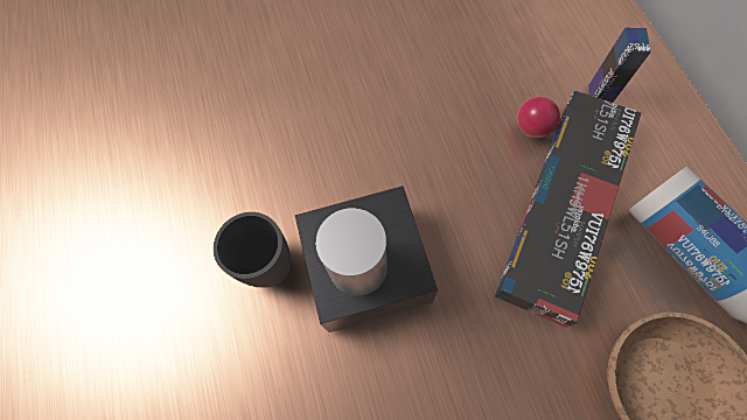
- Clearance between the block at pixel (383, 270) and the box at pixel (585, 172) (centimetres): 5.5
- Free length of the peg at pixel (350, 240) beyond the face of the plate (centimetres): 6.9
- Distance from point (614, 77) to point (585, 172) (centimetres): 9.5
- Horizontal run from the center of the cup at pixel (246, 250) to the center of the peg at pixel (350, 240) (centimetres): 8.9
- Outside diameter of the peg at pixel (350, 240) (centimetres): 4.7
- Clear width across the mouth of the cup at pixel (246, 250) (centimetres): 4.9
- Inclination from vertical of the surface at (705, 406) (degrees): 90
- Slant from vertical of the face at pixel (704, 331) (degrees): 18
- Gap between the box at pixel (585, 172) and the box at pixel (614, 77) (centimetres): 0.9
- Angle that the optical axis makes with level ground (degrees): 69
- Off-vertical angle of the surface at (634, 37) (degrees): 89
